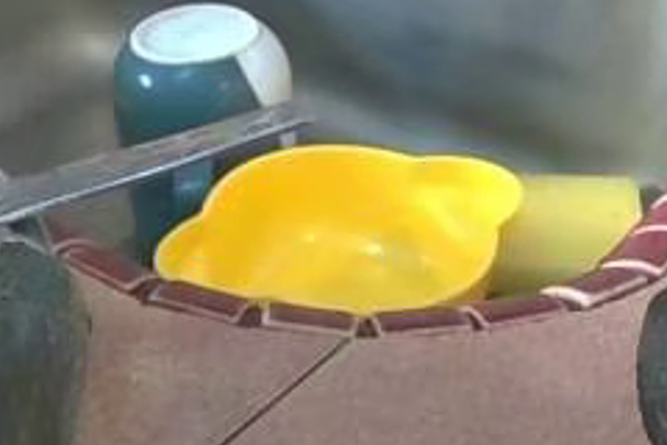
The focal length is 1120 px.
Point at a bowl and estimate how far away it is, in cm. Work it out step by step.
Pixel: (357, 229)
Endpoints: (200, 212), (496, 245)
Size in the image = √((496 - 200)² + (245 - 212)²) = 298 px
Real size ≈ 10.9 cm
Distance from the camera = focal length · real size / size in the image = 1120 · 10.9 / 298 = 41.0 cm
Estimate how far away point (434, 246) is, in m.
0.427
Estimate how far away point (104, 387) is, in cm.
19.1
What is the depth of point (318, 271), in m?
0.445
